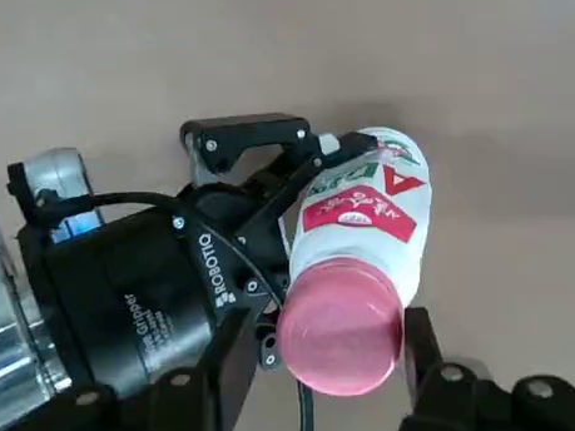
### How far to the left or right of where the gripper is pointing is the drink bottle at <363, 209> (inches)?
Roughly 0.4 inches right.

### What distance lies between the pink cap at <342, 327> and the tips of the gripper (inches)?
About 0.3 inches from the pink cap at <342, 327>.

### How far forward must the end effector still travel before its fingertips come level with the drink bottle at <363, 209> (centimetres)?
About 4.1 centimetres along the axis.

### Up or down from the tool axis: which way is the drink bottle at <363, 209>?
The gripper should go up.

